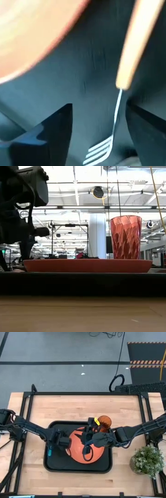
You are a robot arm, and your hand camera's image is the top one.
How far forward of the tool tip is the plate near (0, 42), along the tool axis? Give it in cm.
1.4 cm
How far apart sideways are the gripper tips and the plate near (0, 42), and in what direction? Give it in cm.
left by 7.4 cm
